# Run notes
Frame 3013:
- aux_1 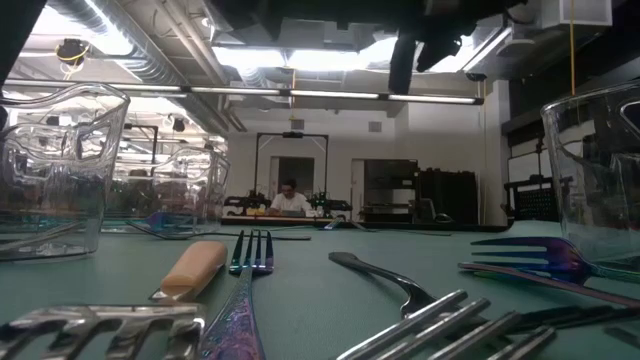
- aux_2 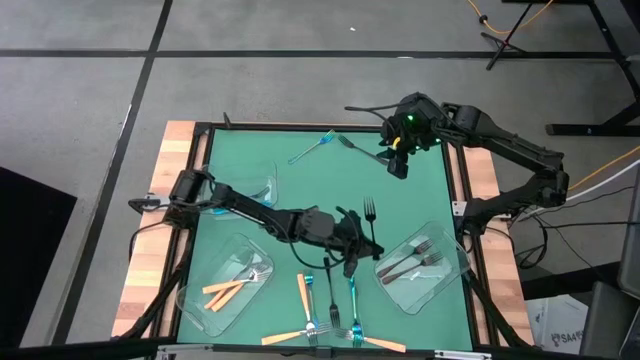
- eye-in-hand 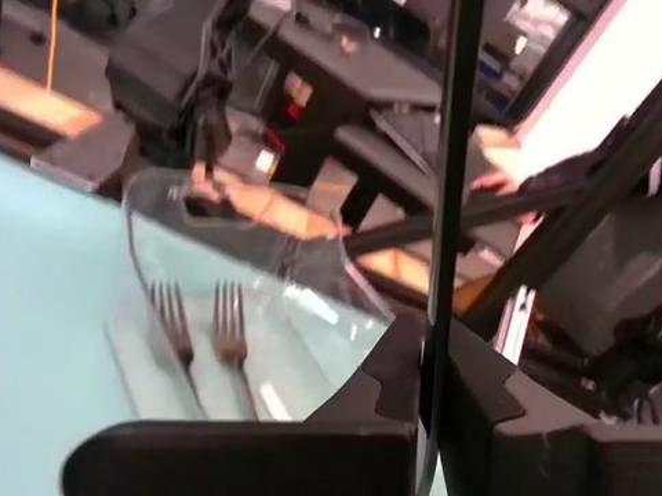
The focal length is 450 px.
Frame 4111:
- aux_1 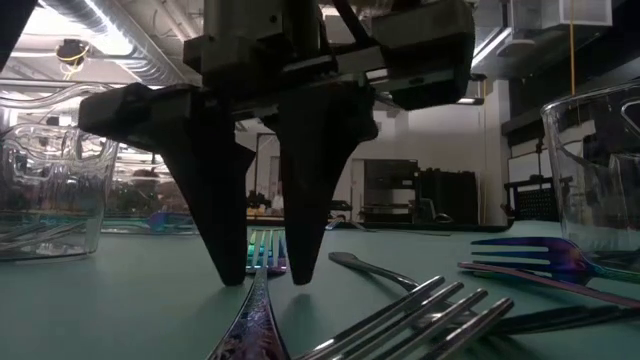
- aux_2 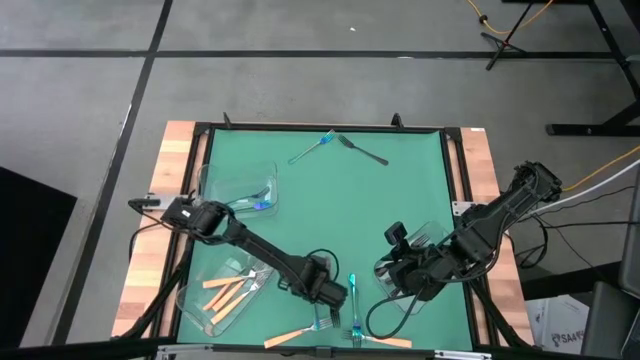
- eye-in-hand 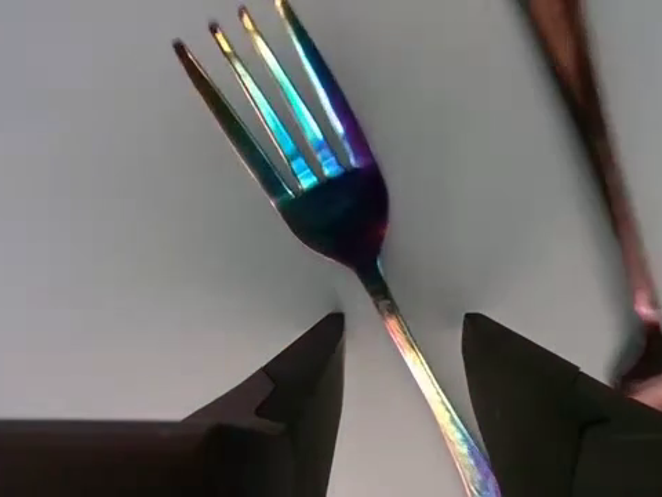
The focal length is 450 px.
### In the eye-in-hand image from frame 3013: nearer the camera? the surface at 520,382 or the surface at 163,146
Should be the surface at 520,382.

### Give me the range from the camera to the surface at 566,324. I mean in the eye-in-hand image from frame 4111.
112 millimeters.

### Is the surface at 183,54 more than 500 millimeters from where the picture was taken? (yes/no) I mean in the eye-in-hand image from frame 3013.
No

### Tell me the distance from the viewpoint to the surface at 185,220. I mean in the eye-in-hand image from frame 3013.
358 millimeters or so.

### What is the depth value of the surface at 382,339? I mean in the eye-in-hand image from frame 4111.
It's about 112 millimeters away.

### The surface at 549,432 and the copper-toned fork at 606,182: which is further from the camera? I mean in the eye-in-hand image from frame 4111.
The copper-toned fork at 606,182 is deeper.

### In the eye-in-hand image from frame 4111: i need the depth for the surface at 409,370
116 millimeters from the camera.

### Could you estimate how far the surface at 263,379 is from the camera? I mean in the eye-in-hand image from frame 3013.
That's 339 millimeters.

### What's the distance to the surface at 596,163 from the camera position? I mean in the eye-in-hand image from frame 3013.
Approximately 370 millimeters.

